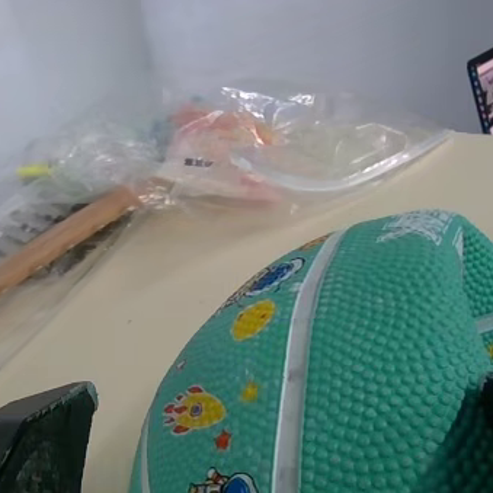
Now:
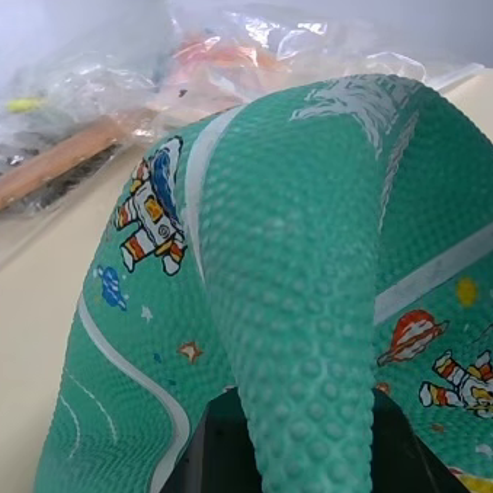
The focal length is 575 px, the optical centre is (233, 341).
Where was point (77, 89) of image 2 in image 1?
[90, 160]
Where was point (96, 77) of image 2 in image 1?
[106, 148]
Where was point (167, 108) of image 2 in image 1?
[182, 179]
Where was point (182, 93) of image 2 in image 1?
[188, 162]
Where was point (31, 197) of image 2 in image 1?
[54, 263]
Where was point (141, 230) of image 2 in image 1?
moved
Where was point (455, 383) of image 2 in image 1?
out of view
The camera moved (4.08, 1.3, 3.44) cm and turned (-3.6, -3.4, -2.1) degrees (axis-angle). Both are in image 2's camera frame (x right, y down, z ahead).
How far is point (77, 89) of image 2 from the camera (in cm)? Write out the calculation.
Match in image 1: (90, 160)
Lens distortion: small
Corrected for the turn = (90, 160) rotated by (3.6, 3.4, 2.1) degrees = (130, 117)
Shift in x = 130 − 77 = 53 px
Pixels from centre = 130 − 233 = -103 px
Depth = (focal length × move right − pixels from centre × move ahead) / shift = (575 × 4.08 − (-103) × 3.44) / 53 = (2346 − (-354.32)) / 53 = 2700.32 / 53 = 50.9 cm
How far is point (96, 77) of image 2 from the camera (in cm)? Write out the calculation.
Match in image 1: (106, 148)
Lens distortion: small
Corrected for the turn = (106, 148) rotated by (3.6, 3.4, 2.1) degrees = (147, 105)
Shift in x = 147 − 96 = 51 px
Pixels from centre = 147 − 233 = -86 px
Depth = (focal length × move right − pixels from centre × move ahead) / shift = (575 × 4.08 − (-86) × 3.44) / 51 = (2346 − (-295.84)) / 51 = 2641.84 / 51 = 51.8 cm
